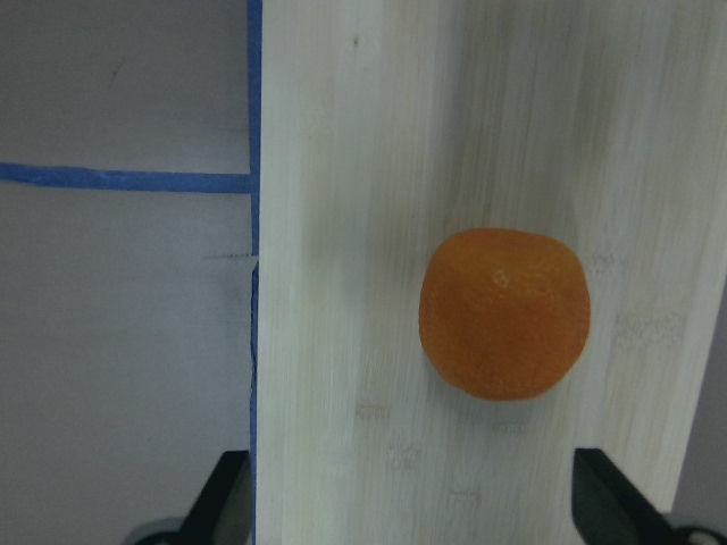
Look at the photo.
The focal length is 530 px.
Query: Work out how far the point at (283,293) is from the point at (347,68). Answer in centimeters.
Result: Roughly 11.3 centimeters
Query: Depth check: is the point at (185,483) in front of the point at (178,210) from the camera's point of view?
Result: No
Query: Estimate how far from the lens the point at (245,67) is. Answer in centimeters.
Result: Roughly 25.1 centimeters
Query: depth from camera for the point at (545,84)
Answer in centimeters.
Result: Roughly 24.7 centimeters
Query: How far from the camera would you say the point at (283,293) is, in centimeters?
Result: Roughly 27.0 centimeters
